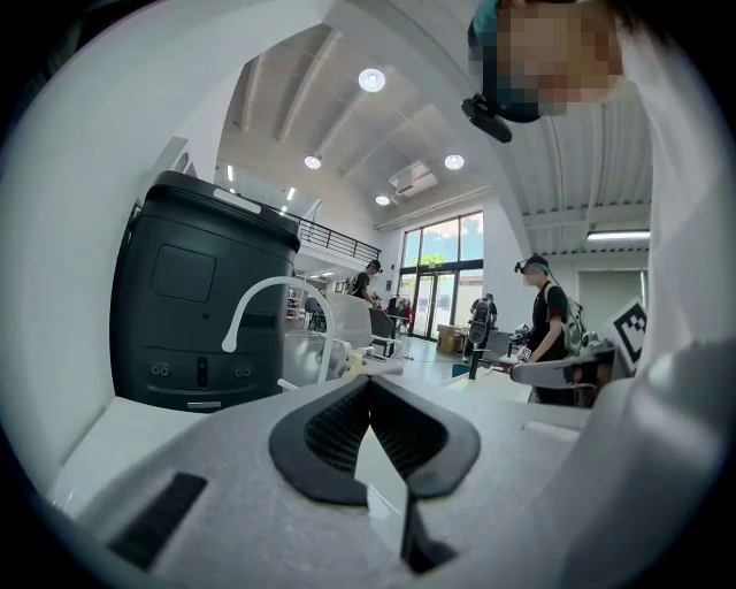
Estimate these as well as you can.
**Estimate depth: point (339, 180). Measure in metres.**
about 5.42 m

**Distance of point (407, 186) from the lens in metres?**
about 4.62 m

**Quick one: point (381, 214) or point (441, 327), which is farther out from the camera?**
point (381, 214)

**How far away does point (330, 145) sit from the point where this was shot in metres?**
about 4.14 m

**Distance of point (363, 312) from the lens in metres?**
about 1.48 m

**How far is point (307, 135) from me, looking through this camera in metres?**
about 3.84 m

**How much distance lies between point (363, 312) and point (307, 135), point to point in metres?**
about 5.45 m

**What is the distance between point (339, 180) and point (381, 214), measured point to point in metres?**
about 2.22 m

